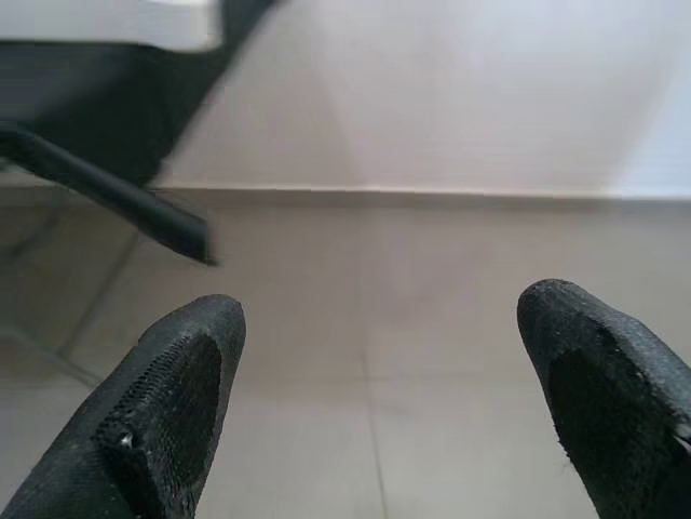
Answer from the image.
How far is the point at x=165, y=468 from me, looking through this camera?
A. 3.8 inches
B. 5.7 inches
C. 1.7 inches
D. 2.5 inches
D. 2.5 inches
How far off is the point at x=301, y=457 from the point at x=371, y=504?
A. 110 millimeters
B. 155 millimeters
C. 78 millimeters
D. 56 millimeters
B. 155 millimeters
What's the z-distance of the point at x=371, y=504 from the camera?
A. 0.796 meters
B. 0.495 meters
A. 0.796 meters
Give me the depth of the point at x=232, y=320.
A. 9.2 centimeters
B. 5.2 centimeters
A. 9.2 centimeters
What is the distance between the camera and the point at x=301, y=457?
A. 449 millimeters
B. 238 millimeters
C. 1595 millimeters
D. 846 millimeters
D. 846 millimeters
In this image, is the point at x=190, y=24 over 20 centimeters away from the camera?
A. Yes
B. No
A. Yes
